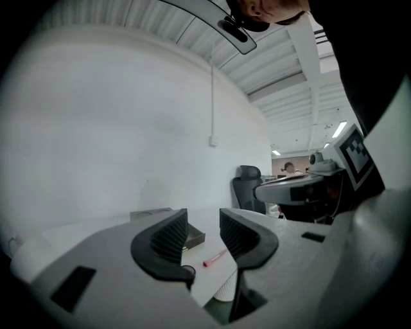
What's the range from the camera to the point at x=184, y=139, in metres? 0.697
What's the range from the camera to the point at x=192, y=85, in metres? 0.762
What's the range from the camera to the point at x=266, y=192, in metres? 0.138
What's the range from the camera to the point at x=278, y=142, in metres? 3.799
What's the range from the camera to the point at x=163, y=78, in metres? 0.589
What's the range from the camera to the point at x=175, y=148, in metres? 0.651
